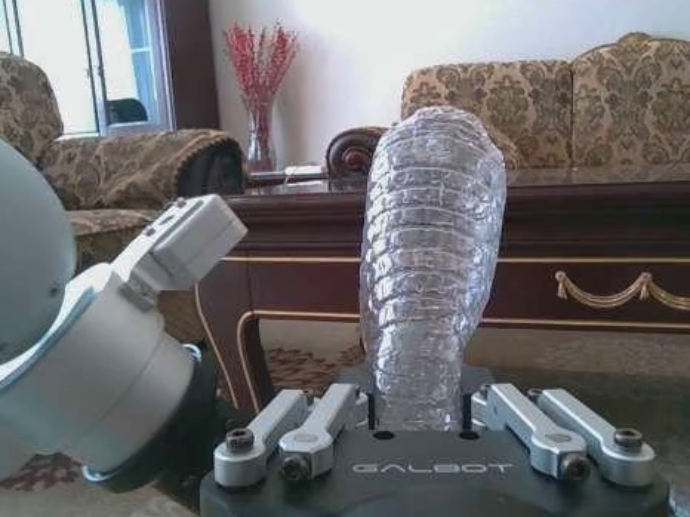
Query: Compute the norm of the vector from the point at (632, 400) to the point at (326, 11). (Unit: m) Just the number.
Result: 2.455
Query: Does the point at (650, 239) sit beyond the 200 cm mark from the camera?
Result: No
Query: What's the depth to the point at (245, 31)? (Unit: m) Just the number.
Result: 2.890
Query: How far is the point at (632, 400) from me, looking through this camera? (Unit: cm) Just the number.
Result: 123.4
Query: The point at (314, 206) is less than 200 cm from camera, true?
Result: Yes
